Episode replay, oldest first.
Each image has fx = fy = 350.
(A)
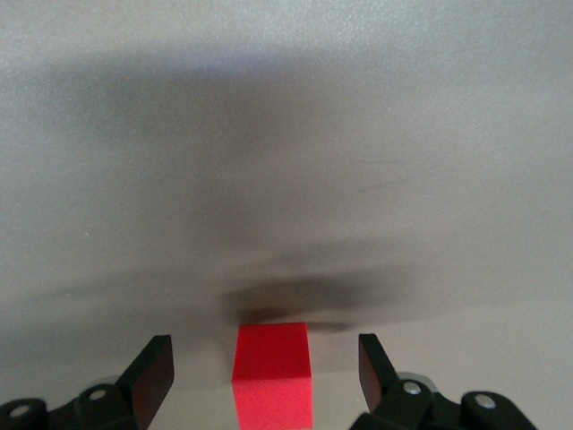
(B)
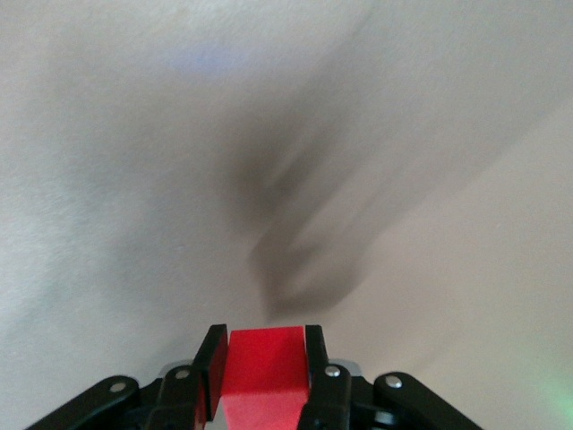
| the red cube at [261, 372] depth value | 13.8 cm. |
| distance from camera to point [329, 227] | 17.7 cm. |
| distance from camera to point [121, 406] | 10.2 cm. |
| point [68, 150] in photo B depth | 14.0 cm. |
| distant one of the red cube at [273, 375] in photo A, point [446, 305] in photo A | Point [446, 305] in photo A. |
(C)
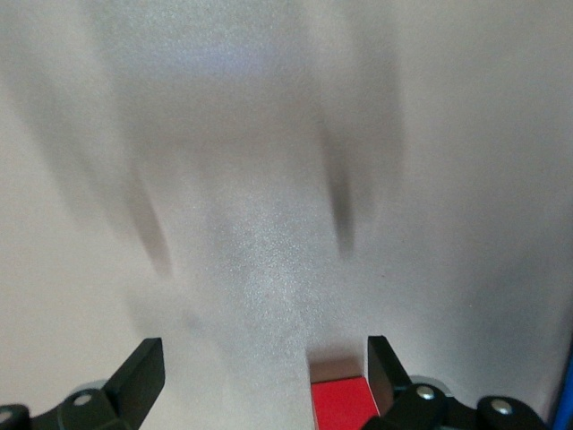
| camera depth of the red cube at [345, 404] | 19.8 cm. |
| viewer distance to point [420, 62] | 14.9 cm. |
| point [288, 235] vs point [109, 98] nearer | Point [109, 98]. |
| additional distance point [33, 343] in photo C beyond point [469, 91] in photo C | 2.8 cm. |
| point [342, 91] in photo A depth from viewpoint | 13.1 cm. |
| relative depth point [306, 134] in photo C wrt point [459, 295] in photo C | -4.6 cm. |
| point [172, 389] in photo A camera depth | 19.6 cm. |
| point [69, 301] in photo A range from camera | 16.8 cm. |
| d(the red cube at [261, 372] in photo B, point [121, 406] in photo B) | 5.4 cm. |
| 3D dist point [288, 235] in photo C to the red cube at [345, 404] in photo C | 10.6 cm. |
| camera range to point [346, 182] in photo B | 16.7 cm. |
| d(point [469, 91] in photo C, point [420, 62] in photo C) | 2.8 cm. |
